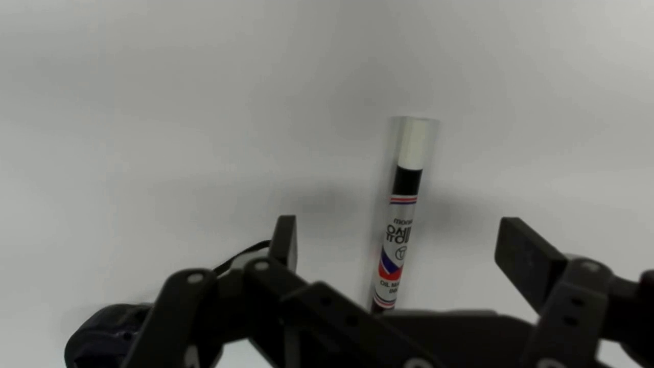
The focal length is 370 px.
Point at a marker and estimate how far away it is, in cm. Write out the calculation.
Pixel: (416, 128)
Endpoints: (389, 213), (413, 218)
Size in the image = √((413 - 389)² + (218 - 213)²) = 25 px
Real size ≈ 1.5 cm
Depth = focal length × real size / size in the image = 370 × 1.5 / 25 = 22.2 cm
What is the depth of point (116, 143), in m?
0.226
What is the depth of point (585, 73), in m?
0.211
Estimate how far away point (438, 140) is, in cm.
22.5
